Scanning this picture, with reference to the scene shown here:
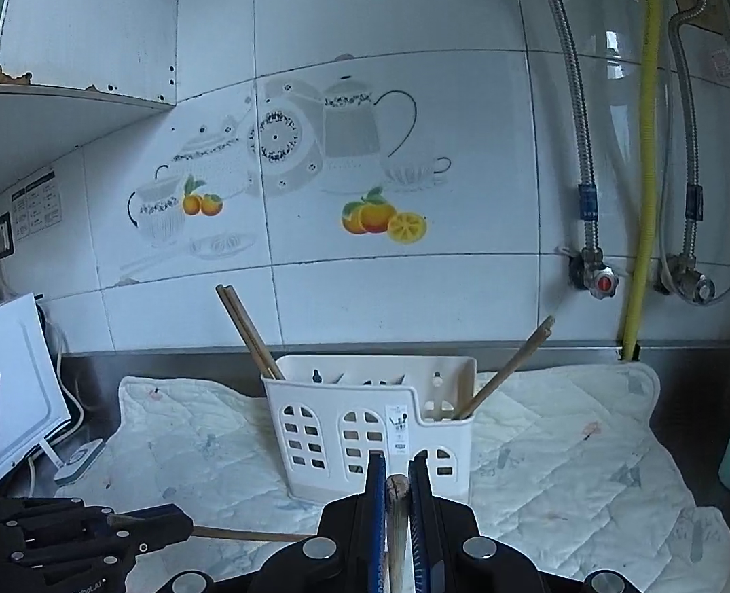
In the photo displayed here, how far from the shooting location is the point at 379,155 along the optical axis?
18.59 inches

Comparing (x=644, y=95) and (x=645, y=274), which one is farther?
(x=645, y=274)

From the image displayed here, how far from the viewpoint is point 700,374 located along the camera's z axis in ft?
1.361

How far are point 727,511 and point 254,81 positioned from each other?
0.749 m

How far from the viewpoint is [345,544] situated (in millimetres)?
75

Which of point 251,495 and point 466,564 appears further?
point 251,495

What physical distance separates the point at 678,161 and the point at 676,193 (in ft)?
0.131

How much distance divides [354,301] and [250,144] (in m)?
0.244

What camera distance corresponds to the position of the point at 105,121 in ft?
1.522

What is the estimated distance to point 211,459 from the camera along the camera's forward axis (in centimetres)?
48.1

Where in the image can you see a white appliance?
(19, 359)

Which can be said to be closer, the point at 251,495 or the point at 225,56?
the point at 251,495

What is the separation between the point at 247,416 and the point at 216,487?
13.2cm

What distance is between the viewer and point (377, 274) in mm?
508

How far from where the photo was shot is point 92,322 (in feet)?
2.039

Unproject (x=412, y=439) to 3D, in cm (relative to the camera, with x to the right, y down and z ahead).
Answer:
(4.1, 12.3, 34.5)

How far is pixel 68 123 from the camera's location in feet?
1.335

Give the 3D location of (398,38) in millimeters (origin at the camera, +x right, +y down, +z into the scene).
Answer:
(34, -313, 432)
